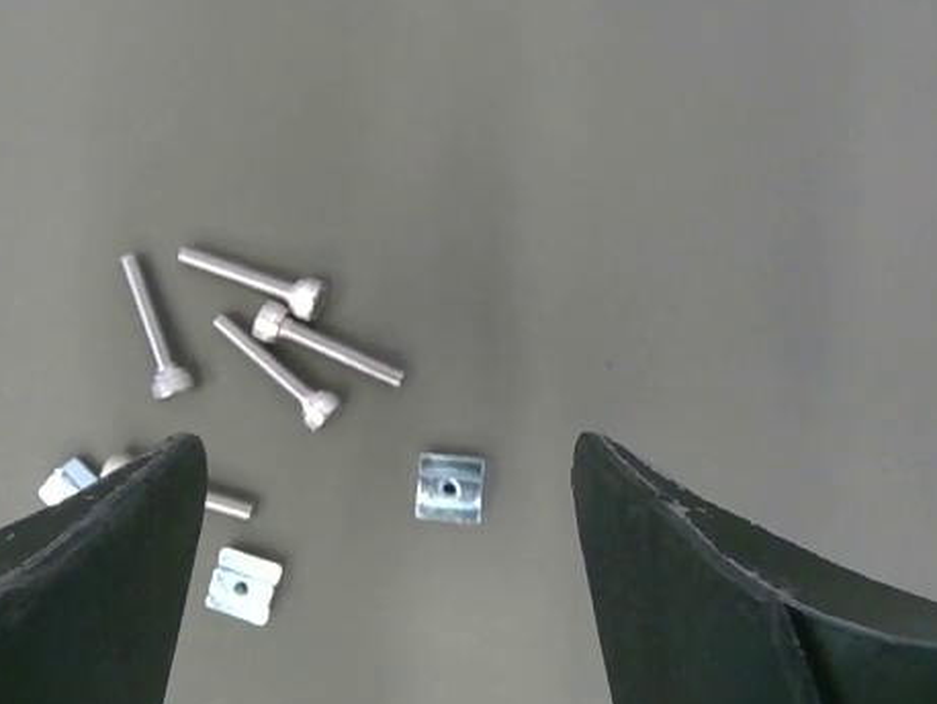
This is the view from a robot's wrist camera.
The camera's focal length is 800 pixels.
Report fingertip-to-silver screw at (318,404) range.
10.1 cm from the fingertips.
